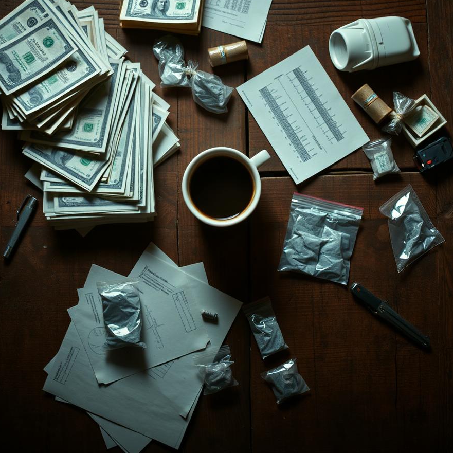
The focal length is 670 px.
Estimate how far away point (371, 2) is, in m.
0.79
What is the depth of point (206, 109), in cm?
77.6
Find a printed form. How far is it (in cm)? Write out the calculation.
Location: (303, 115)
Edge pixels: (270, 67), (334, 162)
Apparent span = sqrt((334 - 270)^2 + (162 - 67)^2) = 115 px
Real span ≈ 13.4 cm
Distance = focal length * real span / apparent span = 670 * 13.4 / 115 = 78.1 cm
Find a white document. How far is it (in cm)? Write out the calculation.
Location: (112, 396)
Edge pixels: (54, 361), (181, 436)
Apparent span = sqrt((181 - 54)^2 + (436 - 361)^2) = 147 px
Real span ≈ 17.1 cm
Distance = focal length * real span / apparent span = 670 * 17.1 / 147 = 77.9 cm
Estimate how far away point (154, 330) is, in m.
0.77
